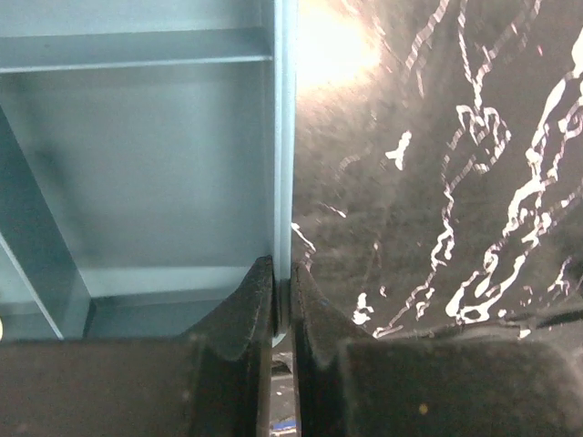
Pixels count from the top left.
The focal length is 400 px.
| camera depth of pixel (144, 78) | 111 mm. |
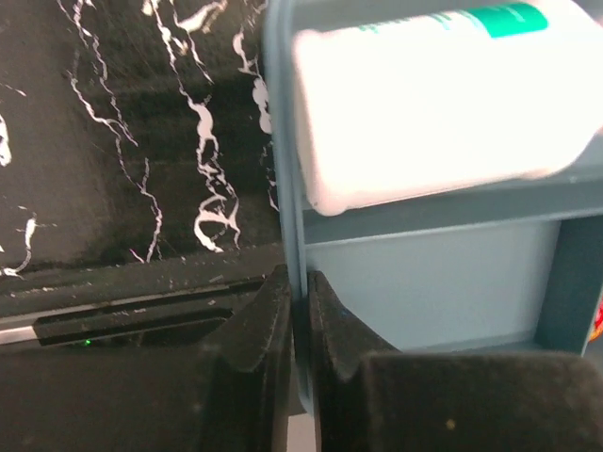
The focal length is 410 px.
| camera depth of pixel (258, 325) | 91 mm. |
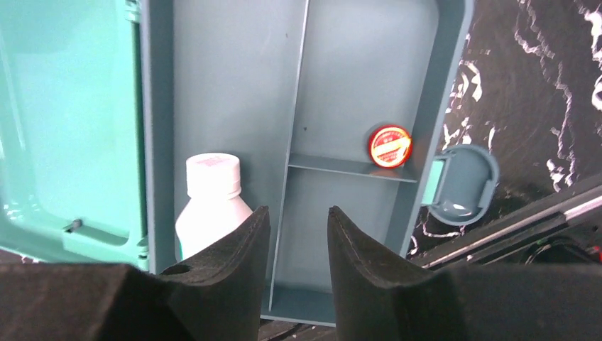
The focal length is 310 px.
| camera depth of pixel (289, 52) | 174 mm. |
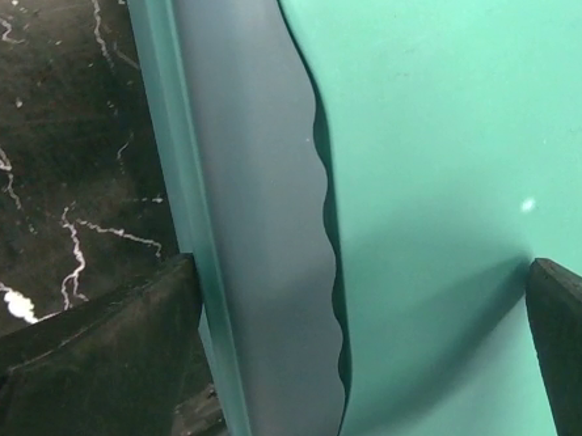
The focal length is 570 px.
| camera depth of pixel (165, 121) | 120 mm. |
